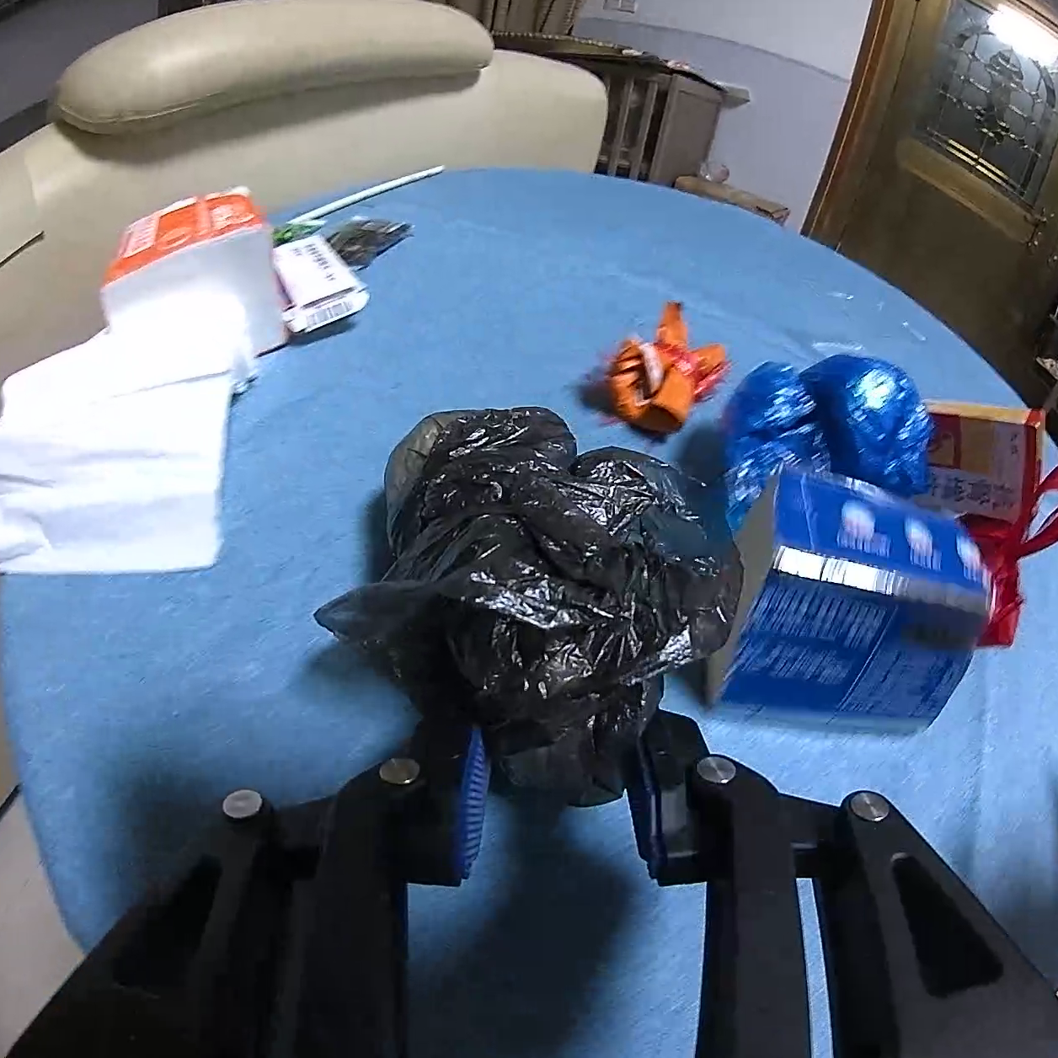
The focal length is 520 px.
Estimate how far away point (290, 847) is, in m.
0.06
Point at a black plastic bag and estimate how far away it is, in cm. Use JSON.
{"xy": [538, 600], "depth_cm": 9.3}
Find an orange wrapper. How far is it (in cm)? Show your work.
Position in the image: (655, 382)
Edge pixels: (629, 340), (693, 405)
Apparent size = sqrt((693 - 629)^2 + (405 - 340)^2) = 91 px
Physical size: about 4.1 cm
Depth = focal length * physical size / apparent size = 520 * 4.1 / 91 = 23.4 cm
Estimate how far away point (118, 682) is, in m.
0.12
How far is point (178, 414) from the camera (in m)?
0.17
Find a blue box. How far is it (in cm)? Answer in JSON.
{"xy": [866, 592], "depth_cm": 11.6}
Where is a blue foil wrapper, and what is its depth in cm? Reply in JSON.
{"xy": [875, 420], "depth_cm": 17.8}
